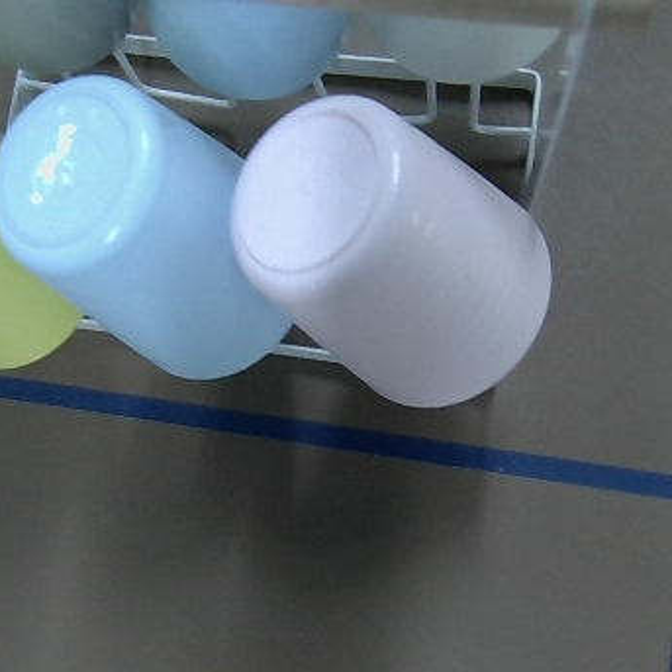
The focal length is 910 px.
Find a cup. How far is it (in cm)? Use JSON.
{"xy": [384, 245], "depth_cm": 22.9}
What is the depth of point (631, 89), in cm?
38.5
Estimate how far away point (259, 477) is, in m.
0.39
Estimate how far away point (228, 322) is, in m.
0.28
